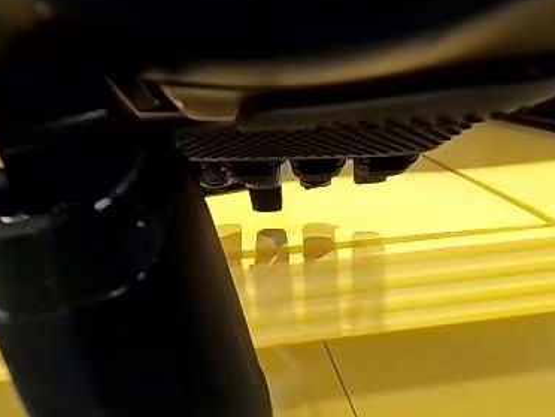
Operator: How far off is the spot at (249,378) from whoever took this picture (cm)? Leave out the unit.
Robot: 6.7
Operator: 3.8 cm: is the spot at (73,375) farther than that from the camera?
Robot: Yes
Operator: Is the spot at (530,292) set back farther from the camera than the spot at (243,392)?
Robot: Yes
